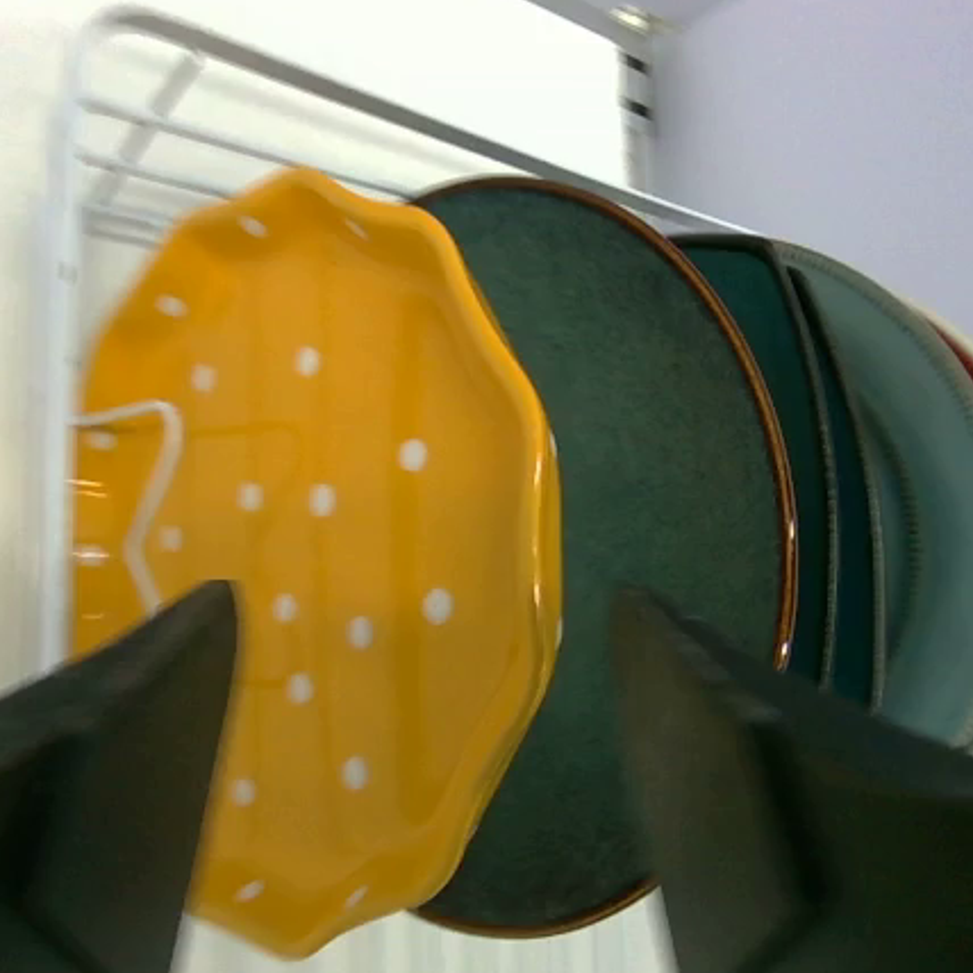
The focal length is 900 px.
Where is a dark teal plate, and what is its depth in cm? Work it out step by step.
Position in the image: (651, 389)
Edges: (606, 203), (606, 915)
Apparent span = 915 - 203 = 712 px
Real span ≈ 17.9 cm
Distance = focal length × real span / apparent span = 900 × 17.9 / 712 = 22.6 cm
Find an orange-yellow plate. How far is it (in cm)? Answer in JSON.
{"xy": [319, 433], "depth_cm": 22.5}
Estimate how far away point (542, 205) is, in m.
0.248
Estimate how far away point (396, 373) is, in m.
0.213
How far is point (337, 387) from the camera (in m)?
0.224
